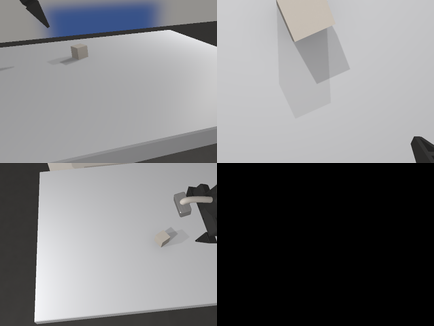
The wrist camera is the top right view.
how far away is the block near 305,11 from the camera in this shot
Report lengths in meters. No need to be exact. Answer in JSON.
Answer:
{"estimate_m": 0.15}
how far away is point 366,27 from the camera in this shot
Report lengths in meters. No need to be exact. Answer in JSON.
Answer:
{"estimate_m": 0.19}
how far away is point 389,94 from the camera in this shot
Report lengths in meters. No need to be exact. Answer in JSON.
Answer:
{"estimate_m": 0.21}
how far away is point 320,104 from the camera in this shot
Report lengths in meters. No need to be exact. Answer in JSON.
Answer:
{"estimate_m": 0.20}
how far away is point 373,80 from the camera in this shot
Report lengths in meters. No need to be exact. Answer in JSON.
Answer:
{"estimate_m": 0.20}
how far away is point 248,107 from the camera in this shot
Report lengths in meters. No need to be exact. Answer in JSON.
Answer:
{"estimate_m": 0.19}
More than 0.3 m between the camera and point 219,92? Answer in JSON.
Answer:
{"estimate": false}
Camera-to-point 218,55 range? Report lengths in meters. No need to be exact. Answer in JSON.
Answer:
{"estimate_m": 0.17}
